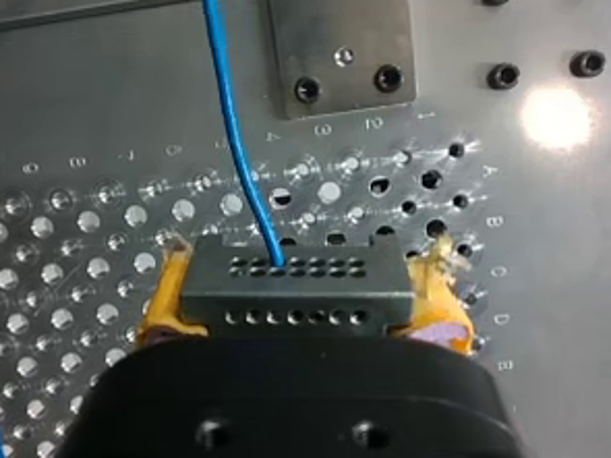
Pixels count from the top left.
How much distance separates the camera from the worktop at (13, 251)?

26.1 centimeters, roughly.

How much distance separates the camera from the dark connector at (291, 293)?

11.5 centimeters, roughly.

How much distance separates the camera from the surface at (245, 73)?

24.2 centimeters, roughly.

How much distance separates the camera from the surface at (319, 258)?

12.5 centimeters, roughly.

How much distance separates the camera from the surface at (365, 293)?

11.4 centimeters, roughly.

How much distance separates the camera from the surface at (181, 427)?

7.3 centimeters, roughly.

